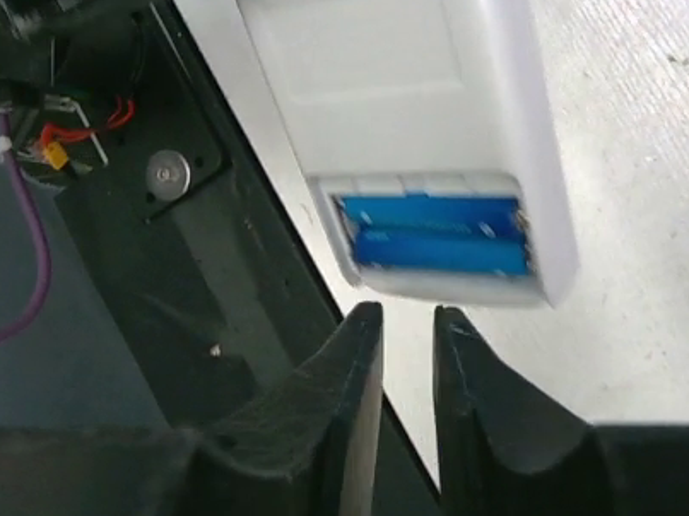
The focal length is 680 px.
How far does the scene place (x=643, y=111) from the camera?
1.007 feet

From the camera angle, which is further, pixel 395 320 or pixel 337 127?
pixel 395 320

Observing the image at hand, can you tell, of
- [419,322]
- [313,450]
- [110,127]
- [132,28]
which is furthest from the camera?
[110,127]

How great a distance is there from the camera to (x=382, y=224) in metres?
0.14

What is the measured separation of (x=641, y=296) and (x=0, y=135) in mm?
405

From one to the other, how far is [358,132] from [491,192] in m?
0.03

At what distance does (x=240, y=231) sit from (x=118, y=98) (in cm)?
10.5

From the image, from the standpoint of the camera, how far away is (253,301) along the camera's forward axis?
0.40 m

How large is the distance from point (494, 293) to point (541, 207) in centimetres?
2.2

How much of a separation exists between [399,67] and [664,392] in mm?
270

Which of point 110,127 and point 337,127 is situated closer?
point 337,127

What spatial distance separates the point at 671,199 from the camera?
306 millimetres

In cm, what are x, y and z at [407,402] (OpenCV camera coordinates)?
(3.5, 7.9, 36.9)

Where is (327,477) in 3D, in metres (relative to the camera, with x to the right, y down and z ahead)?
(-0.001, 0.020, 0.063)

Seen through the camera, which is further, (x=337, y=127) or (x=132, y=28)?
(x=132, y=28)

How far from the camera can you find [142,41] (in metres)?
0.40

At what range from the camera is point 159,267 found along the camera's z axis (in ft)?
1.38

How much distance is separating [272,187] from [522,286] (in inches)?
11.12

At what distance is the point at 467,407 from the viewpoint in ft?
0.29

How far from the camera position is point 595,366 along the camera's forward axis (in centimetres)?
32.7

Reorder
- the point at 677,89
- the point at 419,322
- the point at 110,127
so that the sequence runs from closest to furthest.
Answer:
the point at 677,89
the point at 419,322
the point at 110,127

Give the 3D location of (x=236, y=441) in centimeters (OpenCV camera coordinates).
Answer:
(-1.2, 2.0, 7.5)

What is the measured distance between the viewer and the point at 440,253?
0.434 feet
